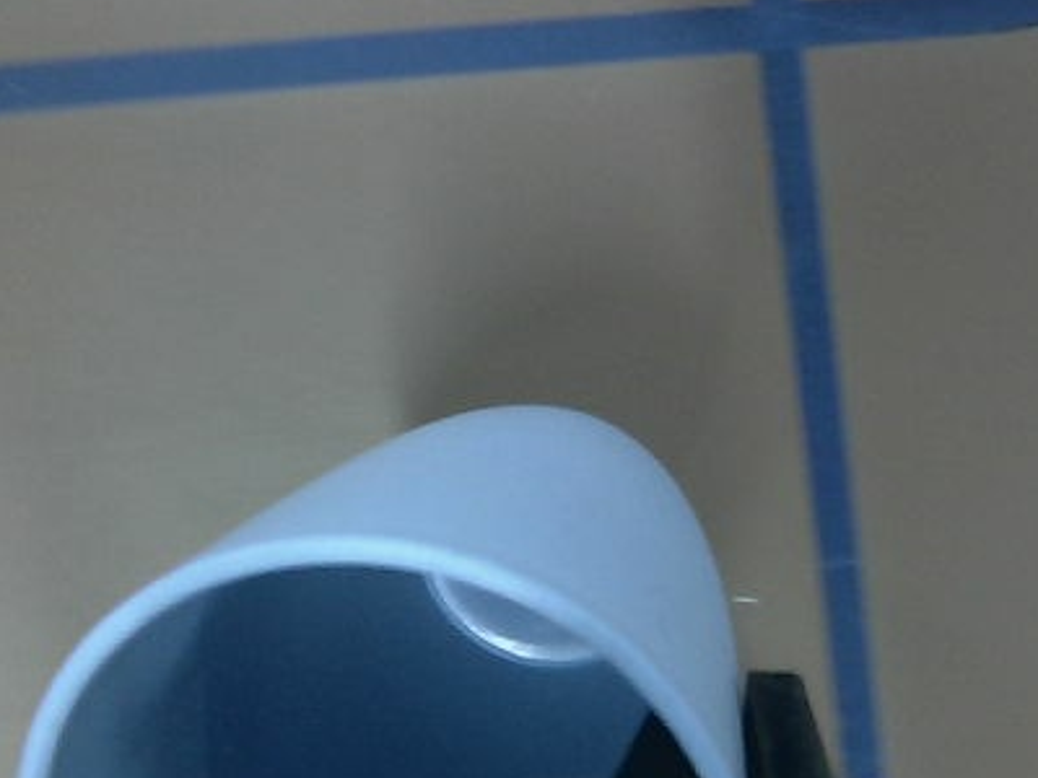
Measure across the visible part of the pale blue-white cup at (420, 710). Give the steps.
True span ≈ 7.6 cm
Opposite edges: (70, 654), (739, 761)
Apparent span = sqrt((739 - 70)^2 + (761 - 654)^2) = 678 px
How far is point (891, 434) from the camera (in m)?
0.270
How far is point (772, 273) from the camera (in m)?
0.263
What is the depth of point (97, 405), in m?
0.251
